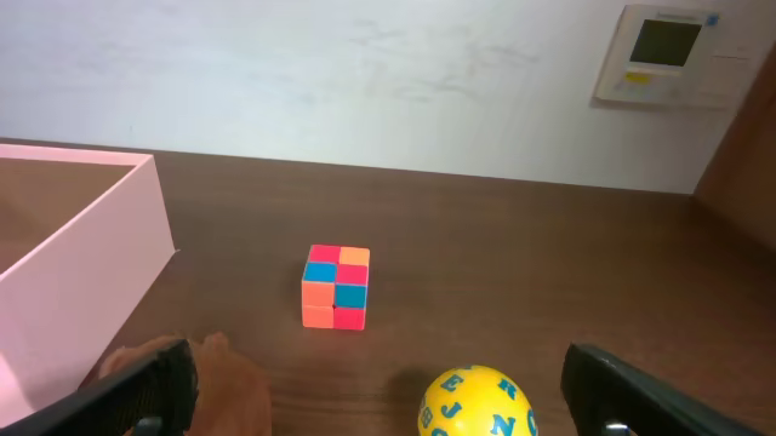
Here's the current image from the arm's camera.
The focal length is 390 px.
When passing the yellow letter ball over to the colour cube @ (335, 280), does the object travel leftward in the photo?
[A] no
[B] yes
B
Should the photographer's focus distance for the colour cube @ (335, 280) be set farther or nearer compared with that for the yellow letter ball?
[A] farther
[B] nearer
A
In the camera's view, which way, left or right, should the yellow letter ball be pushed to move it away from the gripper?
[A] right
[B] left
A
With pixel rows counted downward from the top edge, which has the larger row number, the colour cube @ (335, 280) or the yellow letter ball?
[A] the colour cube
[B] the yellow letter ball
B
